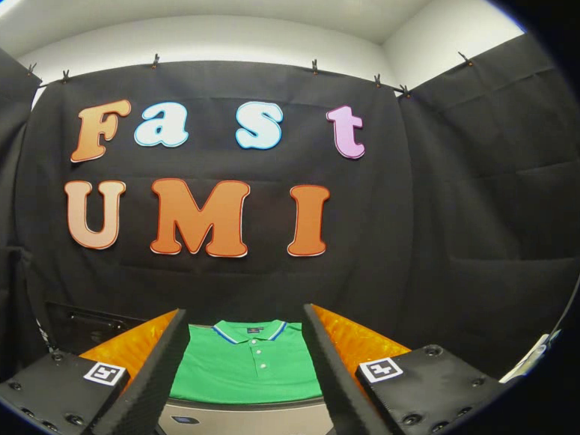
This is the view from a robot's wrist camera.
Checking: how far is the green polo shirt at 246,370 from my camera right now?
36.5 centimetres
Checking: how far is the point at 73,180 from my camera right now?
70.4 centimetres
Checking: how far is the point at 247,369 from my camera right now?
36.8 centimetres
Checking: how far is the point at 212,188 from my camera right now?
87.8 centimetres
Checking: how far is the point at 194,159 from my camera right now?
86.4 centimetres
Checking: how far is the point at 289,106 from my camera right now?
98.4 centimetres
